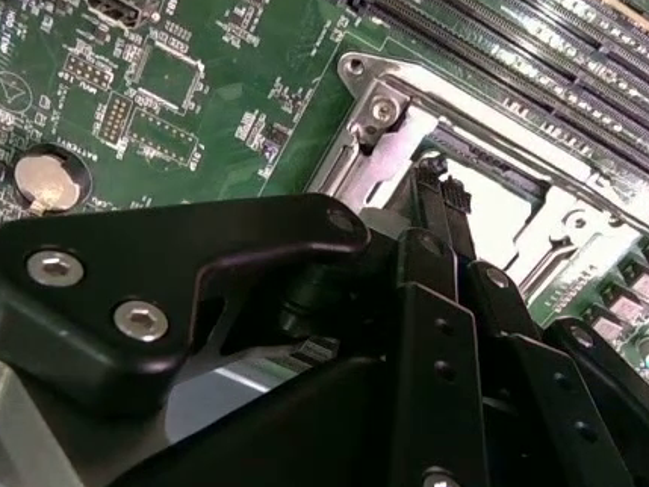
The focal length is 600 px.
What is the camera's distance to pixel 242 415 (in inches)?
2.97

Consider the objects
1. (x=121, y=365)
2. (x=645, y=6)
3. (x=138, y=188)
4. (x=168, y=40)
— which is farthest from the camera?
(x=138, y=188)

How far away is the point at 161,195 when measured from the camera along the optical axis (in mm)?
197

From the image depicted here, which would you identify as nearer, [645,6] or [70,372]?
[70,372]

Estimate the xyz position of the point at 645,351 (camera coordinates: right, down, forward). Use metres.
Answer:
(0.112, 0.038, 0.199)

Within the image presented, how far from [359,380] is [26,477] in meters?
0.043

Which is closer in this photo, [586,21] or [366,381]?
[366,381]

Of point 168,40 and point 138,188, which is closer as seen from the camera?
point 168,40

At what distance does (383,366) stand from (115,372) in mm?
38

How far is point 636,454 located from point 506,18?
0.109m

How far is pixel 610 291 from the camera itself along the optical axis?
193 mm

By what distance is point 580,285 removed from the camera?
194mm

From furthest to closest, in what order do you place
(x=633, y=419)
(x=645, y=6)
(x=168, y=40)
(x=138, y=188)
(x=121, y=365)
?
(x=138, y=188), (x=168, y=40), (x=645, y=6), (x=633, y=419), (x=121, y=365)

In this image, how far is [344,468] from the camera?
7.2 cm

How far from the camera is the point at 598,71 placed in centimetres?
15.5

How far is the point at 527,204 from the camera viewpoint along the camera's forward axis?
174 millimetres

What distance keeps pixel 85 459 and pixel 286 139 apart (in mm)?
126

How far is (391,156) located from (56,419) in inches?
4.74

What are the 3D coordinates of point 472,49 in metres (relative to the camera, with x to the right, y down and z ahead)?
(0.039, -0.052, 0.156)

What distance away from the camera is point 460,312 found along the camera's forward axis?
10.0cm

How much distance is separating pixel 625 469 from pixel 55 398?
7.4 cm

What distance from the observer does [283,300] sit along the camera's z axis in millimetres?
110

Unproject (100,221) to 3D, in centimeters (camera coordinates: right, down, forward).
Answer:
(-3.1, -0.3, 8.7)
